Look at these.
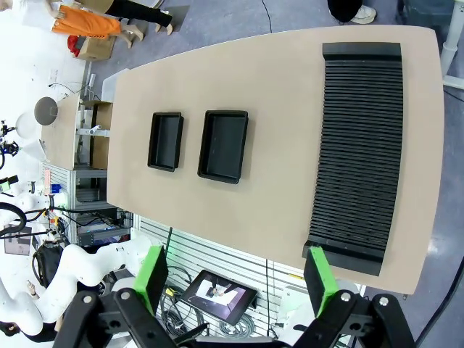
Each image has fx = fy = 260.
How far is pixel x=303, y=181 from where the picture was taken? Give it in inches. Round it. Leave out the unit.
23
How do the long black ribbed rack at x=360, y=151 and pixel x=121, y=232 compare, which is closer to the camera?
long black ribbed rack at x=360, y=151
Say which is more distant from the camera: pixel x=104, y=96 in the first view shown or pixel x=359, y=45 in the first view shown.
pixel x=104, y=96 in the first view shown
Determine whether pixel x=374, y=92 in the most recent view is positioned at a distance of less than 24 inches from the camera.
Yes
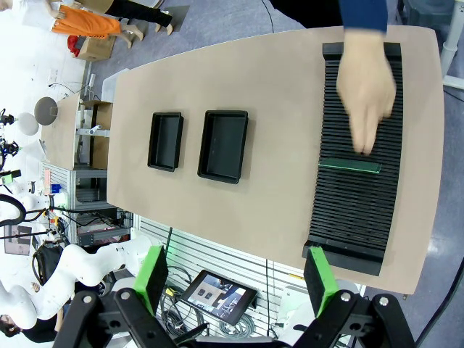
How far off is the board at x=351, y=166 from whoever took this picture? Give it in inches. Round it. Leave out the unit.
19
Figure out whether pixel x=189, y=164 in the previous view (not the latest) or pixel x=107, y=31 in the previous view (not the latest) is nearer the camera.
pixel x=189, y=164 in the previous view (not the latest)
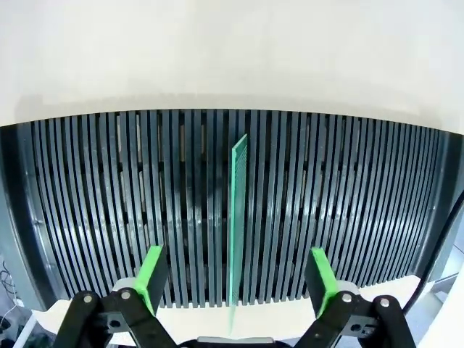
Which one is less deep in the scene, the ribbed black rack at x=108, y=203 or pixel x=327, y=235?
ribbed black rack at x=108, y=203
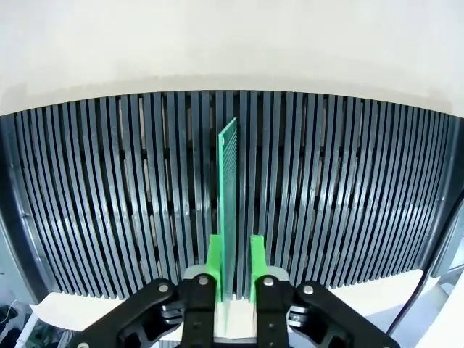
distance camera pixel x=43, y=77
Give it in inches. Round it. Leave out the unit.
6
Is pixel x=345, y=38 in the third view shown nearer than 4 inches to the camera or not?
No
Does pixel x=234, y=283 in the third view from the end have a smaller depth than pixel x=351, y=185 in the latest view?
No
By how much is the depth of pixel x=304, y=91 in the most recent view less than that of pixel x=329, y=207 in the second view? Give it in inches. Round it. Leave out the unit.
14
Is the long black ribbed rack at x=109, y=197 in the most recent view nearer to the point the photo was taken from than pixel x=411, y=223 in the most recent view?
Yes
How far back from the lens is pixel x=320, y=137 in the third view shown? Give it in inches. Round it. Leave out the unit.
8
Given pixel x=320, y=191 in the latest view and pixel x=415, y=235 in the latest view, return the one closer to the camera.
pixel x=320, y=191 in the latest view
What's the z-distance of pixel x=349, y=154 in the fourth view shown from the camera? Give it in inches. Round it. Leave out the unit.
7
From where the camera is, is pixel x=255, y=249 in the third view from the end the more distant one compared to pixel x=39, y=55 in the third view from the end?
No
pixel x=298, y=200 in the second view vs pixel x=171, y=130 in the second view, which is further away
pixel x=171, y=130 in the second view
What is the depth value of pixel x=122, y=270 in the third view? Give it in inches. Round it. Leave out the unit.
8
